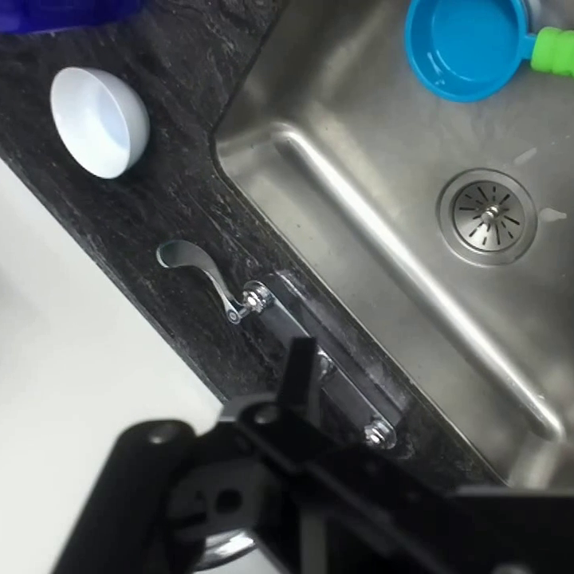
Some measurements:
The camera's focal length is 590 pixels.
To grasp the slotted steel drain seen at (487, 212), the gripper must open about 11 centimeters.
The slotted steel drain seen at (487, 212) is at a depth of 66 centimeters.
